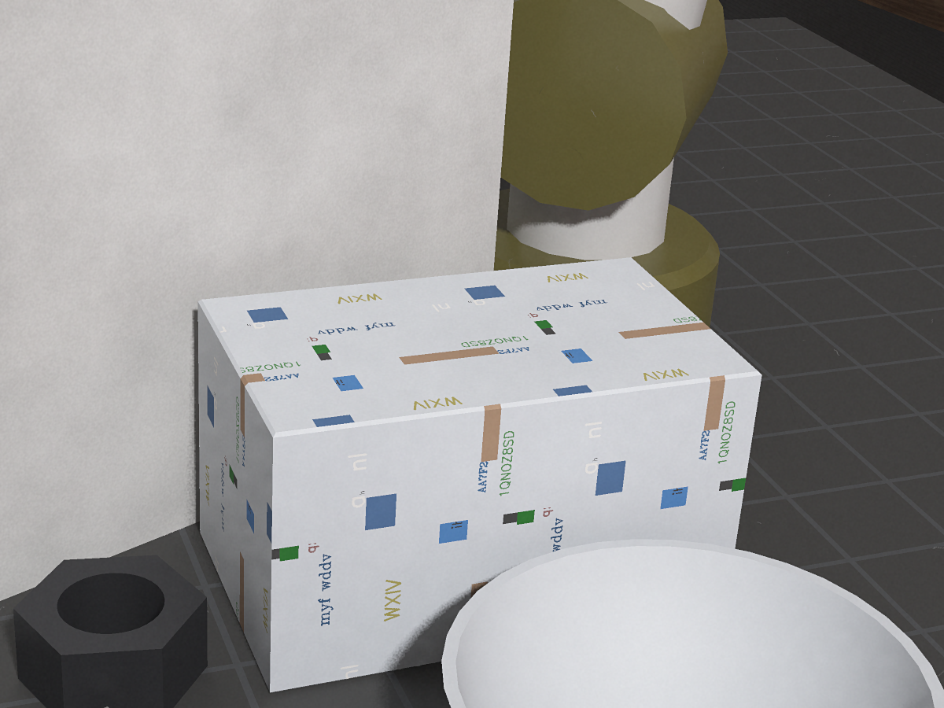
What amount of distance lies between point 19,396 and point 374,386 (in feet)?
0.290

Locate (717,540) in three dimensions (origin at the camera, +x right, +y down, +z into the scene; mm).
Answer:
(62, 48, 438)

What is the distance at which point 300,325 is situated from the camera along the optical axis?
0.426 metres

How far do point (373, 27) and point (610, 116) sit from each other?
105mm

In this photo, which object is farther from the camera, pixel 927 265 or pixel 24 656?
pixel 927 265

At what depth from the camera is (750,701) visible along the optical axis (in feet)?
1.322

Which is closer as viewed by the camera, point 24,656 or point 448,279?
point 24,656

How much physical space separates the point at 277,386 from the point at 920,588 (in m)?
0.189

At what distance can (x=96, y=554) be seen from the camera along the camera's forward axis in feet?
1.482

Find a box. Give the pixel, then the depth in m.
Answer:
(450, 448), 0.395 m

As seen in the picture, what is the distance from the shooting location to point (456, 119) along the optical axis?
48.6 centimetres

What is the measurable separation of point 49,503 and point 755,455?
214 millimetres

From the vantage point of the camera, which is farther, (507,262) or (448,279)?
(507,262)

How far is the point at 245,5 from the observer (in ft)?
1.378

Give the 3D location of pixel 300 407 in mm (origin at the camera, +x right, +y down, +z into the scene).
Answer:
(-39, 12, 388)

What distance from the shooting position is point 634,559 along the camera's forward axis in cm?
41.1

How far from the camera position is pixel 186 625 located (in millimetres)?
398

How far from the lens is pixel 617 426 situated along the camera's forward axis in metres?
0.410
